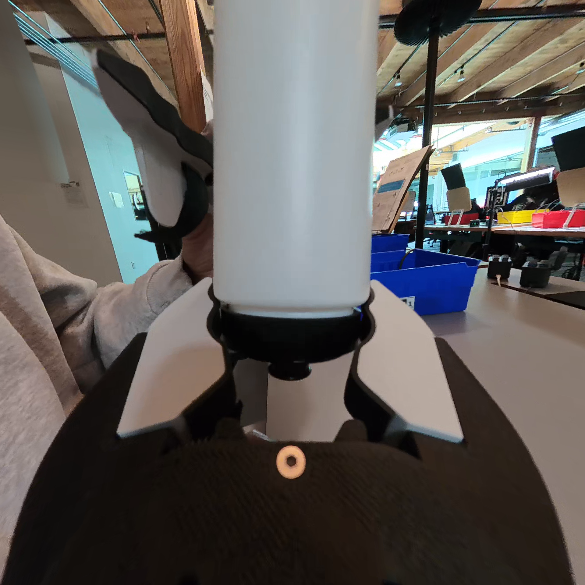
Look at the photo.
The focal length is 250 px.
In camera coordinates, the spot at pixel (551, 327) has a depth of 40 cm.
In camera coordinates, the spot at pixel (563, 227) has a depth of 157 cm.
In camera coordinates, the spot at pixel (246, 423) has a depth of 27 cm.
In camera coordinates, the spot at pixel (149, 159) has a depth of 13 cm.
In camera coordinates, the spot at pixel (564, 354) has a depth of 33 cm.
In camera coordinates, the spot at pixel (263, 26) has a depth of 7 cm.
